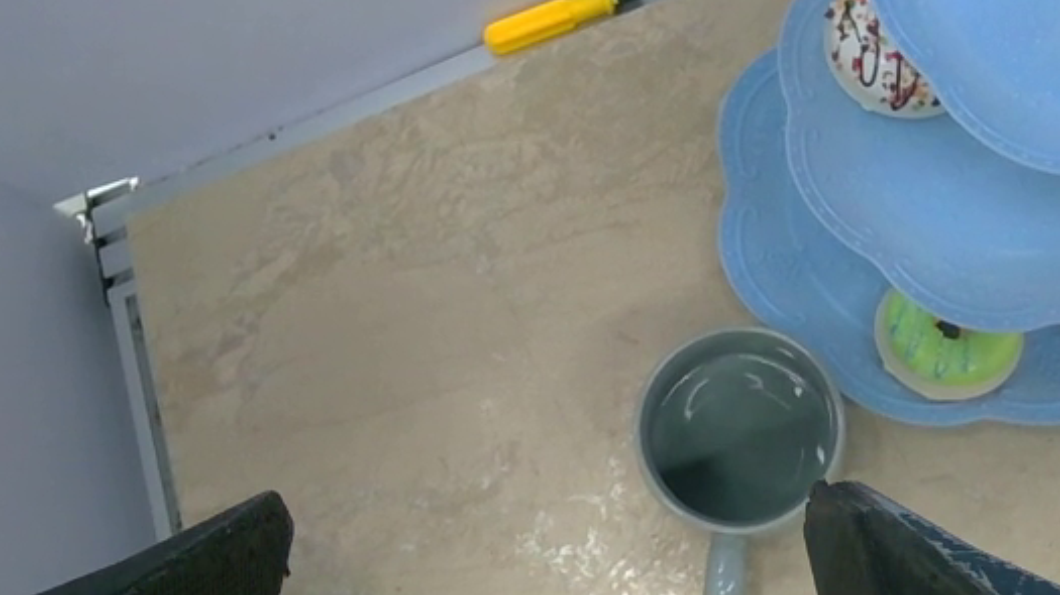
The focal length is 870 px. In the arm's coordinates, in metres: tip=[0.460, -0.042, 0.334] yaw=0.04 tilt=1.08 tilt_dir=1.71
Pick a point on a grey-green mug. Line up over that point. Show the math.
Grey-green mug: at (739, 414)
Spot straight below the gripper: (703, 547)
Gap right in the picture ≈ 0.022 m
Gap up in the picture ≈ 0.065 m
Picture right, in the arm's axes = (cos(yaw), sin(yaw)) = (cos(0.04), sin(0.04)) = (0.999, 0.040)
Picture up, in the arm's axes = (-sin(yaw), cos(yaw)) = (-0.040, 0.999)
Move = gap right × picture right + gap up × picture up = 0.022 × (0.999, 0.040) + 0.065 × (-0.040, 0.999) = (0.019, 0.066) m
Goal = tip + move = (0.460, -0.042) + (0.019, 0.066) = (0.479, 0.024) m
Distance to move = √(0.019² + 0.066²) = 0.069 m
Lined up before the move (within 0.02 m)? 0.069 ≥ 0.02, so no
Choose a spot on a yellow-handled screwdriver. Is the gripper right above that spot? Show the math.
Yellow-handled screwdriver: at (560, 15)
Spot straight below the gripper: (703, 547)
Gap right in the picture ≈ -0.077 m
Gap up in the picture ≈ 0.314 m
Picture right, in the arm's axes = (cos(yaw), sin(yaw)) = (cos(0.04), sin(0.04)) = (0.999, 0.040)
Picture up, in the arm's axes = (-sin(yaw), cos(yaw)) = (-0.040, 0.999)
Move = gap right × picture right + gap up × picture up = -0.077 × (0.999, 0.040) + 0.314 × (-0.040, 0.999) = (-0.089, 0.311) m
Goal = tip + move = (0.460, -0.042) + (-0.089, 0.311) = (0.371, 0.269) m
Distance to move = √((-0.089)² + 0.311²) = 0.323 m
Lined up (within 0.02 m)? 0.323 ≥ 0.02, so no
